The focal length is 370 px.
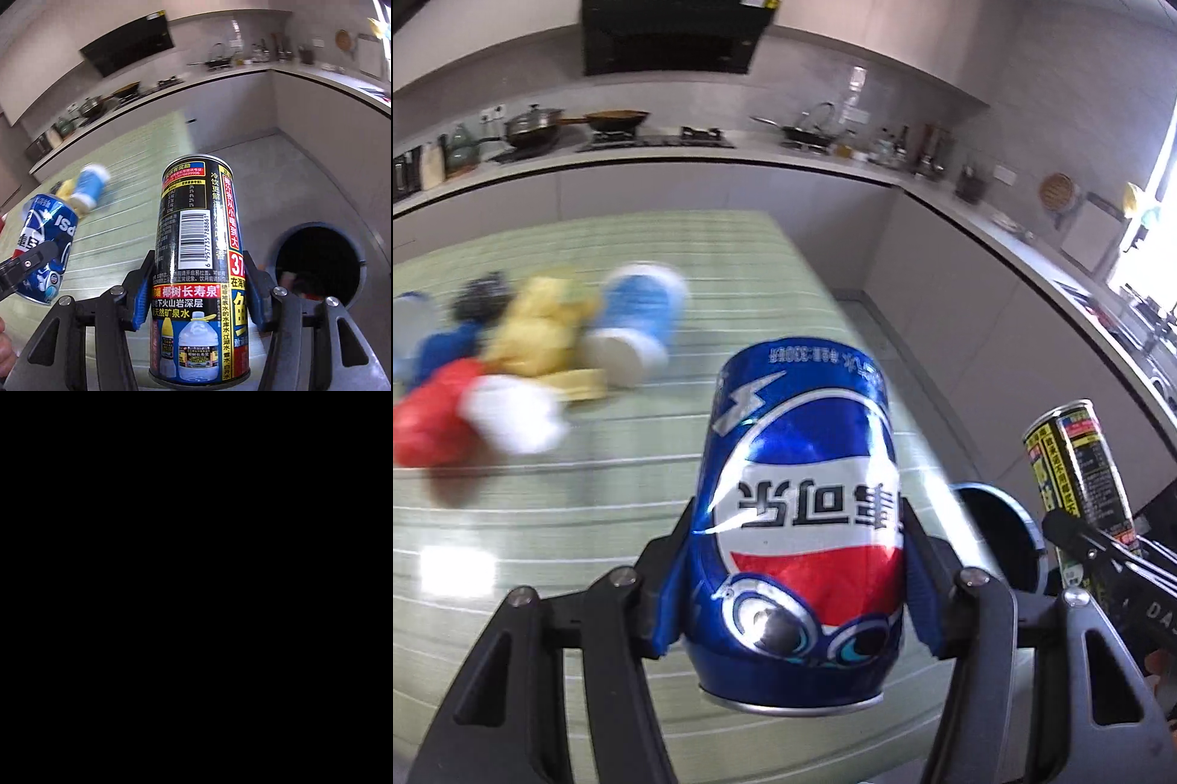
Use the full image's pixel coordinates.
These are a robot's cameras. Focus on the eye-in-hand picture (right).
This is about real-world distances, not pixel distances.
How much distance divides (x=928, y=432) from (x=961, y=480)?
25.5 centimetres

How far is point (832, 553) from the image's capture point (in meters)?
0.081

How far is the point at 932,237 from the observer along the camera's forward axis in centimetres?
145.4

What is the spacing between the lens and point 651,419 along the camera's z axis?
24.3cm

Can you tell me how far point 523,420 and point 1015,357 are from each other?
1.368m

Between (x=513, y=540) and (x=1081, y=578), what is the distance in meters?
0.290

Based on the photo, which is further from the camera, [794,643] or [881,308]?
[881,308]

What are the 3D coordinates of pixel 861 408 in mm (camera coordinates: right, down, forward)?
(22, 5, 105)

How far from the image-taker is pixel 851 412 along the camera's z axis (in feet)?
0.338

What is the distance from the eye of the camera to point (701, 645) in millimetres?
72

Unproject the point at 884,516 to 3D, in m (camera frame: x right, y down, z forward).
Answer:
(0.026, 0.032, 0.089)

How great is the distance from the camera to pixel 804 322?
1.168ft

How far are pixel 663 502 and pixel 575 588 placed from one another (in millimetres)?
74

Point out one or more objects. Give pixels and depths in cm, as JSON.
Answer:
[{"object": "green striped tablecloth", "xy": [506, 543], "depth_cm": 15.6}, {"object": "dented blue aluminium Pepsi can", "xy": [801, 530], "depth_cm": 8.4}]

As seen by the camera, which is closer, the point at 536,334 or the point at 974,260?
the point at 536,334

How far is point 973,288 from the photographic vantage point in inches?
50.18

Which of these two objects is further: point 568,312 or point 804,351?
point 568,312

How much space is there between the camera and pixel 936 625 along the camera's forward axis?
6.2 cm
